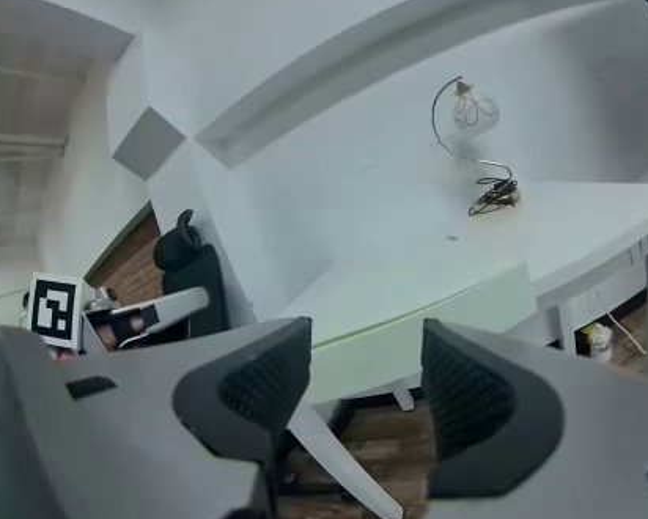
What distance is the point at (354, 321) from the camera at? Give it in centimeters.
Estimated at 24.4 cm.

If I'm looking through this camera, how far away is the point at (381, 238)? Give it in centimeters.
Roughly 89.8 cm.

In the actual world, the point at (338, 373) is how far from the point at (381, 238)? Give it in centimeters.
Somewhere around 72.9 cm.

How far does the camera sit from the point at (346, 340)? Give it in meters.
Close to 0.219 m.

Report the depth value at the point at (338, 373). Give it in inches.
Depth: 8.9 in.

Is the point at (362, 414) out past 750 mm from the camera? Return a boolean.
True

